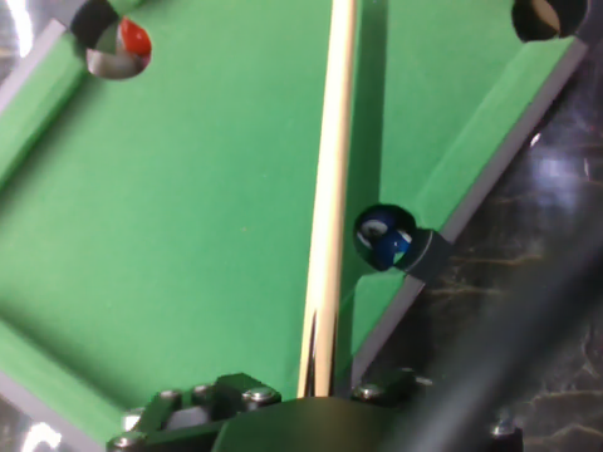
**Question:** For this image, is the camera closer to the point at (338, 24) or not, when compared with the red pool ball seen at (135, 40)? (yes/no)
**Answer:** yes

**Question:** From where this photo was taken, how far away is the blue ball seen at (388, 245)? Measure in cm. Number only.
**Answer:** 30.4

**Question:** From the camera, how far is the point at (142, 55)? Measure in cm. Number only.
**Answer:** 32.6

